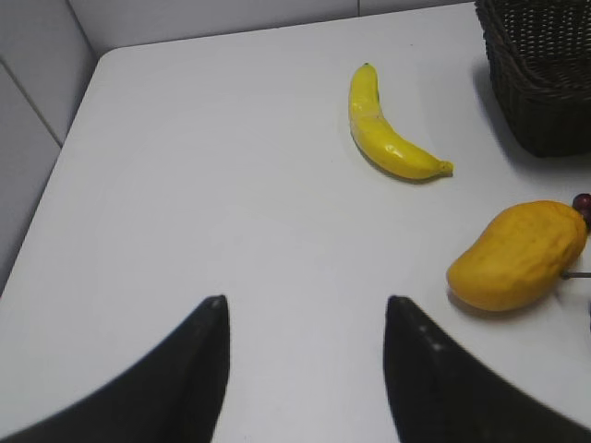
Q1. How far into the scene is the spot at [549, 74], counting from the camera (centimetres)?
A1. 51.3 cm.

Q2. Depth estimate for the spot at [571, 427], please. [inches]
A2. 2.6 in.

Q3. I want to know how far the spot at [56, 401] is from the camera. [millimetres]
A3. 343 mm.

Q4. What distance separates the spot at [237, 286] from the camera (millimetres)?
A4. 392 mm.

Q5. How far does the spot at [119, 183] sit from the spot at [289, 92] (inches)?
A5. 8.9 in.

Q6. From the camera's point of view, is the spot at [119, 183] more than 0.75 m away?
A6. No.

